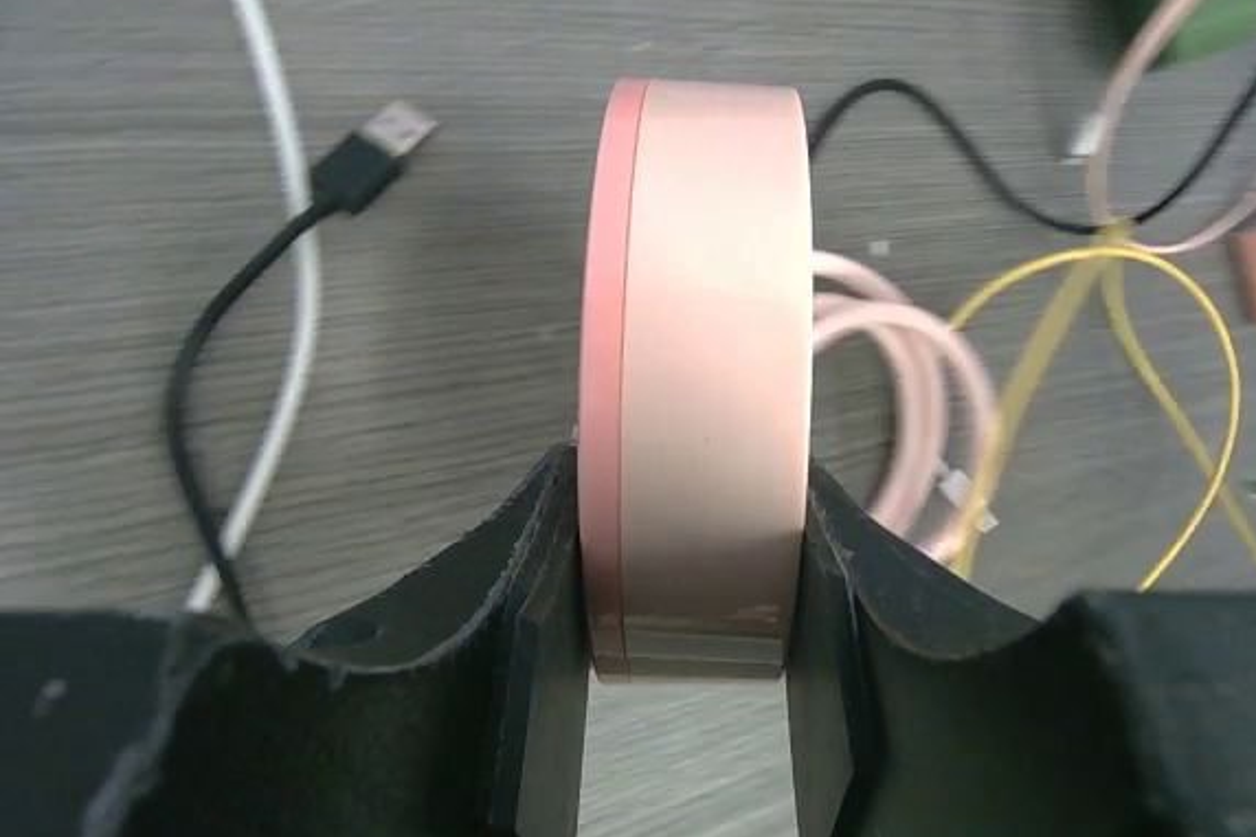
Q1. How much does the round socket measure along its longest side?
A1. Estimated 83 mm.

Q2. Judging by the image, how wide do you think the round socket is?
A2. Somewhere near 27 mm.

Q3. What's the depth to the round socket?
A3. Close to 102 mm.

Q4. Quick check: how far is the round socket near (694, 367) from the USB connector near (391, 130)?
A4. About 133 mm apart.

